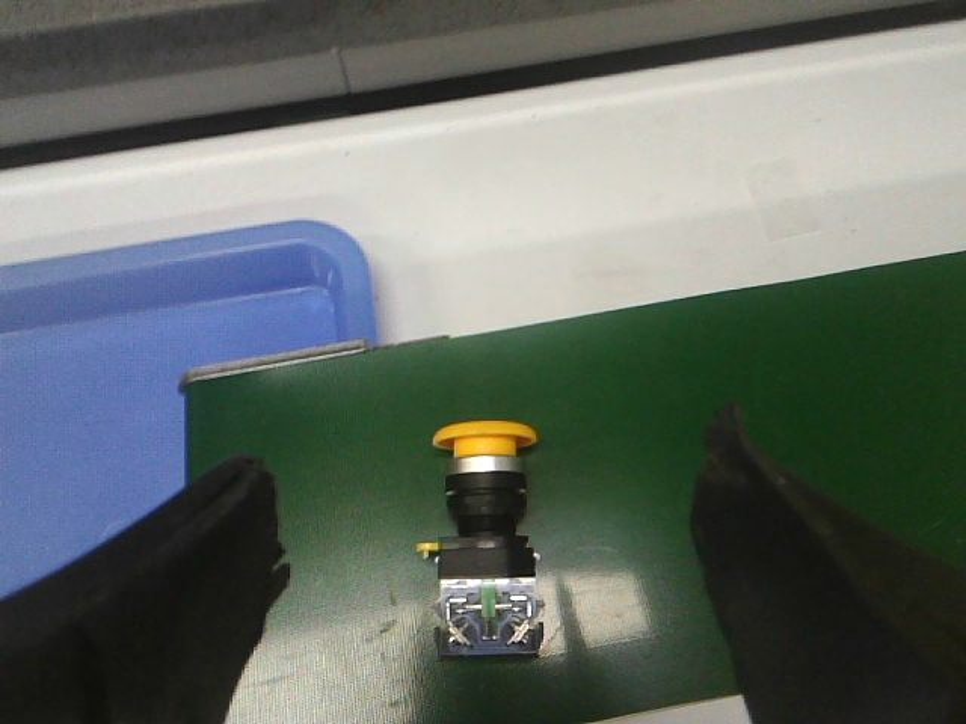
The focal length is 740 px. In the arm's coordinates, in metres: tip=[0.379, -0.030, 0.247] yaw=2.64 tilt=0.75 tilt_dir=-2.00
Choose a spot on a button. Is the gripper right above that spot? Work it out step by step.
Button: pixel (483, 534)
Going straight down, the gripper lands at: (492, 596)
Offset right in the picture ~ -0.003 m
Offset up in the picture ~ 0.020 m
Picture right, in the arm's axes = (cos(yaw), sin(yaw)) = (cos(2.64), sin(2.64)) = (-0.877, 0.481)
Picture up, in the arm's axes = (-sin(yaw), cos(yaw)) = (-0.481, -0.877)
Move = offset right * picture right + offset up * picture up = -0.003 * (-0.877, 0.481) + 0.020 * (-0.481, -0.877) = (-0.007, -0.019) m
Goal = tip + move = (0.379, -0.030) + (-0.007, -0.019) = (0.372, -0.049) m
Length of the move = sqrt((-0.007)**2 + (-0.019)**2) = 0.02025 m
Lined up (within 0.02 m)? 0.02025 >= 0.02, so no
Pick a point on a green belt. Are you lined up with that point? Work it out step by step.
Green belt: pixel (755, 392)
Going straight down, the gripper lands at: (492, 596)
Offset right in the picture ~ 0.100 m
Offset up in the picture ~ 0.076 m
Picture right, in the arm's axes = (cos(yaw), sin(yaw)) = (cos(2.64), sin(2.64)) = (-0.877, 0.481)
Picture up, in the arm's axes = (-sin(yaw), cos(yaw)) = (-0.481, -0.877)
Move = offset right * picture right + offset up * picture up = 0.100 * (-0.877, 0.481) + 0.076 * (-0.481, -0.877) = (-0.124, -0.019) m
Goal = tip + move = (0.379, -0.030) + (-0.124, -0.019) = (0.255, -0.049) m
Length of the move = sqrt((-0.124)**2 + (-0.019)**2) = 0.125 m
Lined up (within 0.02 m)? 0.125 >= 0.02, so no
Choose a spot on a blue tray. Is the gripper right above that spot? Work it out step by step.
Blue tray: pixel (168, 409)
Going straight down, the gripper lands at: (492, 596)
Offset right in the picture ~ -0.158 m
Offset up in the picture ~ 0.086 m
Picture right, in the arm's axes = (cos(yaw), sin(yaw)) = (cos(2.64), sin(2.64)) = (-0.877, 0.481)
Picture up, in the arm's axes = (-sin(yaw), cos(yaw)) = (-0.481, -0.877)
Move = offset right * picture right + offset up * picture up = -0.158 * (-0.877, 0.481) + 0.086 * (-0.481, -0.877) = (0.097, -0.151) m
Goal = tip + move = (0.379, -0.030) + (0.097, -0.151) = (0.476, -0.181) m
Length of the move = sqrt(0.097**2 + (-0.151)**2) = 0.179 m
Lined up (within 0.02 m)? 0.179 >= 0.02, so no
